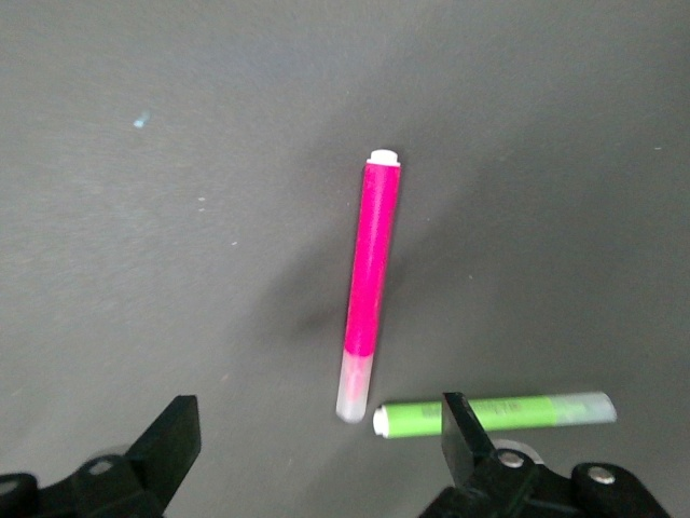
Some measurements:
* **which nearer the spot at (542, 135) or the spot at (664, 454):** the spot at (542, 135)
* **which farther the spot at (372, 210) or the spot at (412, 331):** the spot at (412, 331)
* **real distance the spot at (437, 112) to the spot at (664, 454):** 24.9 centimeters
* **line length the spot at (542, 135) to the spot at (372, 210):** 9.3 centimeters
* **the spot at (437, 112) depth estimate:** 19.4 centimeters
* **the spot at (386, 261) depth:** 20.6 centimeters
